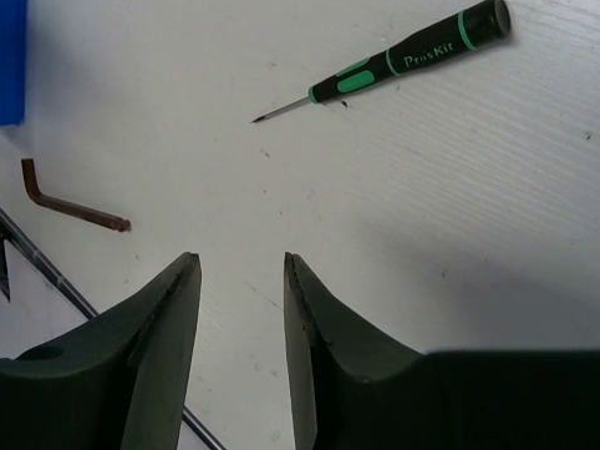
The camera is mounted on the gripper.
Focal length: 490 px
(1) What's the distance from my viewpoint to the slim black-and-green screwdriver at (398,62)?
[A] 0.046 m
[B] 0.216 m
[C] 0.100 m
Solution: [B]
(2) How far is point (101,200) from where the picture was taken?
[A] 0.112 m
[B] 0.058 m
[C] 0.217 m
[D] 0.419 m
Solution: [D]
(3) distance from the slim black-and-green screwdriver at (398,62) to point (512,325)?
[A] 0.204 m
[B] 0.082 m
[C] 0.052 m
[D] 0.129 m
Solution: [D]
